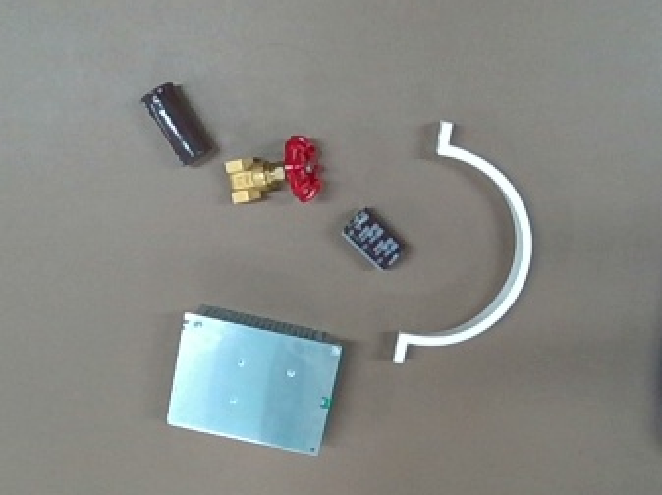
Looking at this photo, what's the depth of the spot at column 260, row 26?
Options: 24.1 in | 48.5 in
24.1 in
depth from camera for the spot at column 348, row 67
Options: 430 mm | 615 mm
615 mm
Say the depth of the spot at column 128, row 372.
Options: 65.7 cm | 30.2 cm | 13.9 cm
65.7 cm
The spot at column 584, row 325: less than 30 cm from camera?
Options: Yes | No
No
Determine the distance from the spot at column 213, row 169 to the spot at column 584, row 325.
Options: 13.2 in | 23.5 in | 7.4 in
13.2 in
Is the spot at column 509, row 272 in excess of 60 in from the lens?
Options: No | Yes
No
